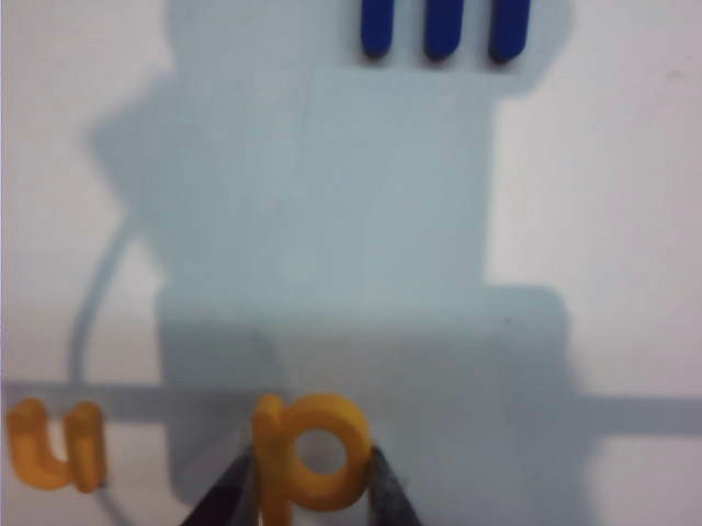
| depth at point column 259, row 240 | 118 millimetres |
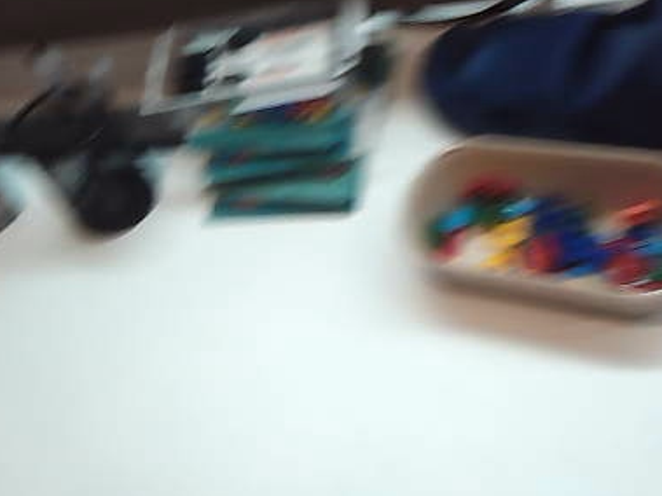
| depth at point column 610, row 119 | 539 millimetres |
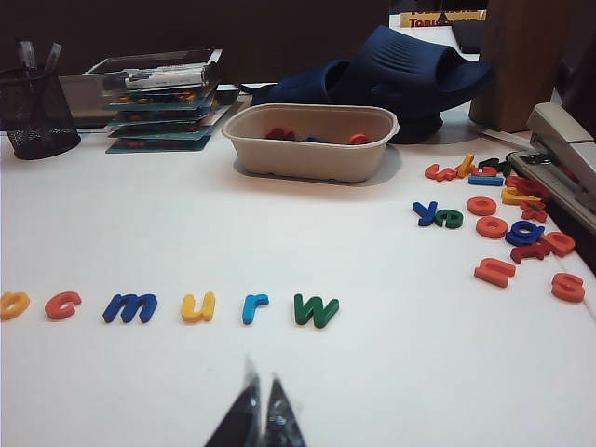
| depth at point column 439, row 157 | 482 millimetres |
